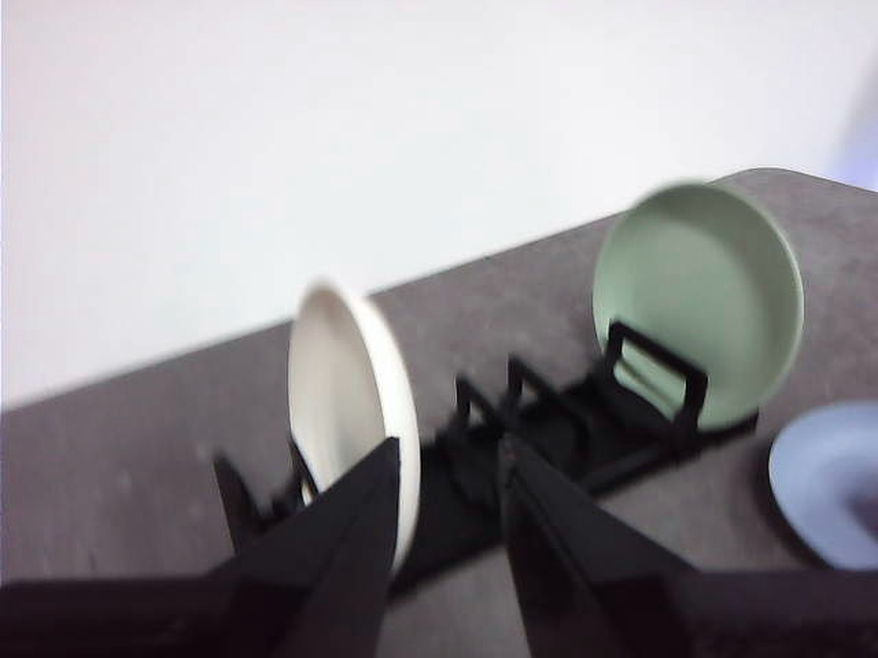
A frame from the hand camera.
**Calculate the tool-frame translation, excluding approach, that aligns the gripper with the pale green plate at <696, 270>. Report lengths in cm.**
right by 19.9 centimetres and down by 6.0 centimetres

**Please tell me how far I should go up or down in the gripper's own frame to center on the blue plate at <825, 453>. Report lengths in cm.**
down by 18.1 centimetres

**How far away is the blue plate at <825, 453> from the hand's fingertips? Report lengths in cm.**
44.7 centimetres

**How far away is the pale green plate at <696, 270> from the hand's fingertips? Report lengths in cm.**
42.9 centimetres

